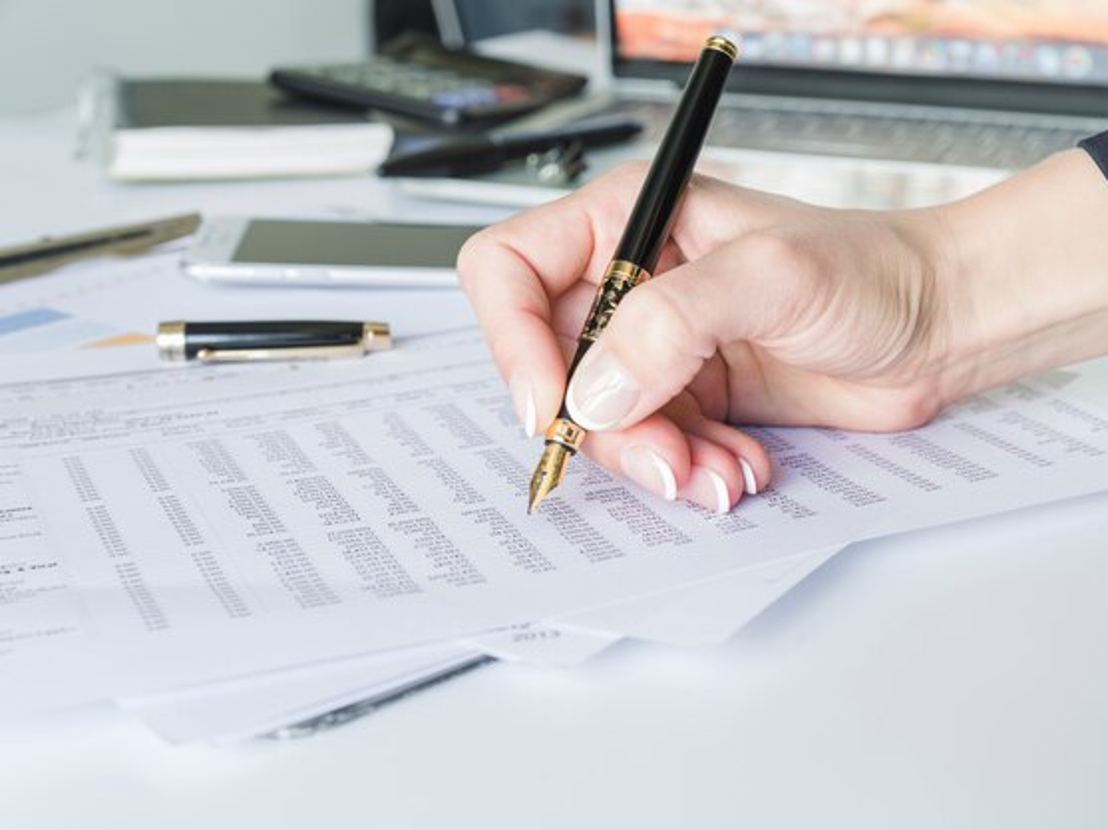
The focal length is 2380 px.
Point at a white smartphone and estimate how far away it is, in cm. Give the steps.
Location: (327, 253)
Opposite edges: (189, 251), (456, 253)
Apparent span = √((456 − 189)² + (253 − 251)²) = 267 px
Actual span ≈ 8.8 cm
Distance = focal length × actual span ÷ apparent span = 2380 × 8.8 ÷ 267 = 78.4 cm
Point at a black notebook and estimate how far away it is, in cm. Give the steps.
Location: (233, 132)
Opposite edges: (112, 126), (392, 140)
Apparent span = √((392 − 112)² + (140 − 126)²) = 280 px
Actual span ≈ 10.9 cm
Distance = focal length × actual span ÷ apparent span = 2380 × 10.9 ÷ 280 = 92.7 cm
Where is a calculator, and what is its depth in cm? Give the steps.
Location: (432, 84)
Opposite edges: (269, 76), (579, 88)
Apparent span = √((579 − 269)² + (88 − 76)²) = 310 px
Actual span ≈ 12.9 cm
Distance = focal length × actual span ÷ apparent span = 2380 × 12.9 ÷ 310 = 99.0 cm
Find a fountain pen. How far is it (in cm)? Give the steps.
Location: (639, 239)
Opposite edges: (528, 510), (723, 40)
Apparent span = √((723 − 528)² + (510 − 40)²) = 509 px
Actual span ≈ 14.2 cm
Distance = focal length × actual span ÷ apparent span = 2380 × 14.2 ÷ 509 = 66.4 cm
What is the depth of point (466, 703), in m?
0.56
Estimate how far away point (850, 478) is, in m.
0.64
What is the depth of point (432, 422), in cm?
66.4
